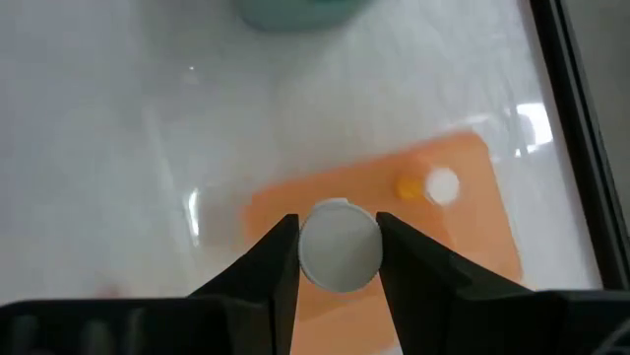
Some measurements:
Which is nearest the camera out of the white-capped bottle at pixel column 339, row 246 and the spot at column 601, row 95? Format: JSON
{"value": "white-capped bottle at pixel column 339, row 246"}
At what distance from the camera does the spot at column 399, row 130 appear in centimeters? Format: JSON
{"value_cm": 29.7}
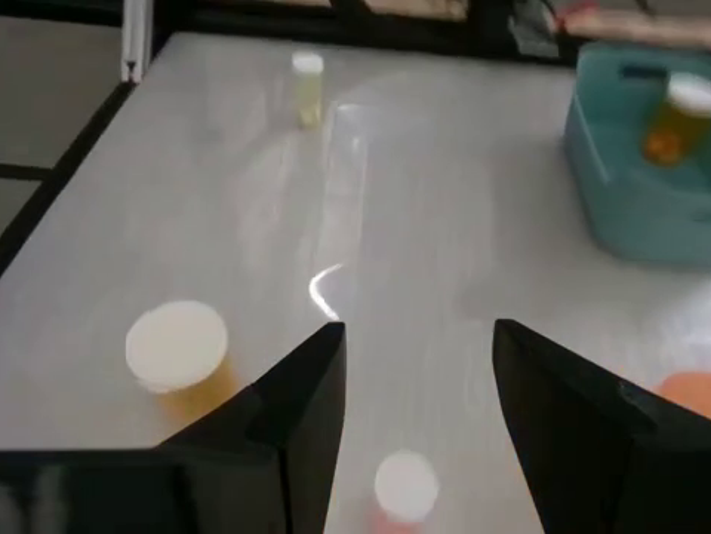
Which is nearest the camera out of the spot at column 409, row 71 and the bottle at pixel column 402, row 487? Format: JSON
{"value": "bottle at pixel column 402, row 487"}
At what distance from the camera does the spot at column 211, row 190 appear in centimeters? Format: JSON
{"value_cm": 38.9}
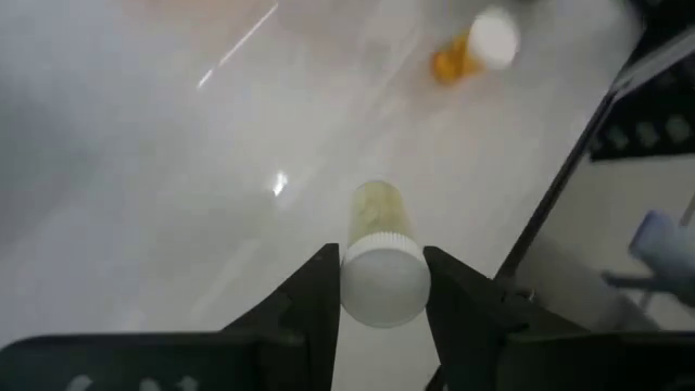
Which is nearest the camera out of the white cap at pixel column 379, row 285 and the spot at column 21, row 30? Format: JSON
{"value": "white cap at pixel column 379, row 285"}
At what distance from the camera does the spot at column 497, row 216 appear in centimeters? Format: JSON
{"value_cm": 37.5}
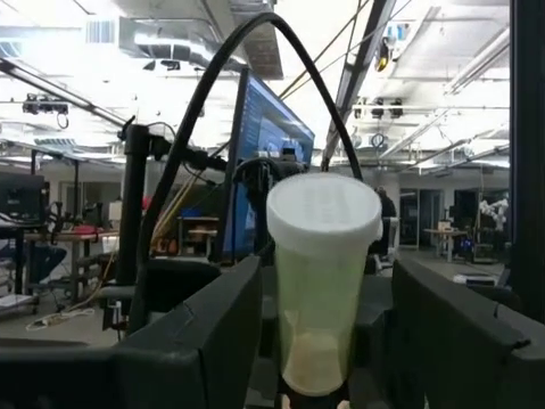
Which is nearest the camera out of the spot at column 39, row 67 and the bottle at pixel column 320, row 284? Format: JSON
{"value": "bottle at pixel column 320, row 284"}
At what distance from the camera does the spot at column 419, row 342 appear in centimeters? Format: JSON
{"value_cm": 8.6}
